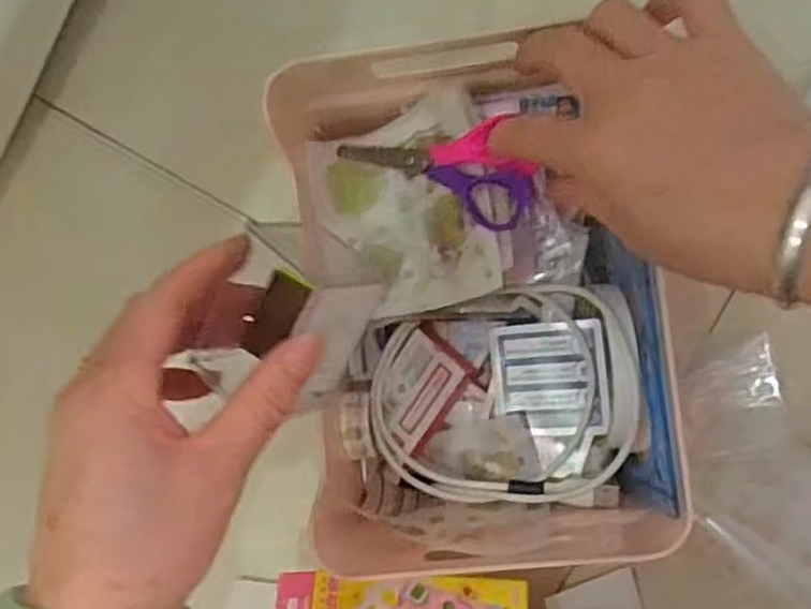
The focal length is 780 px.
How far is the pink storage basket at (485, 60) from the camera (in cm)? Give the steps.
Edge pixels: (482, 34), (482, 571)
Real size: about 26.7 cm
Size in pixels = 571 - 34 = 537 px
Depth = focal length * real size / size in pixels = 780 * 26.7 / 537 = 38.8 cm
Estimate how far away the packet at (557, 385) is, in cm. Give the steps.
Edge pixels: (492, 379), (609, 379)
Real size: about 6.0 cm
Size in pixels = 609 - 492 = 117 px
Depth = focal length * real size / size in pixels = 780 * 6.0 / 117 = 40.0 cm
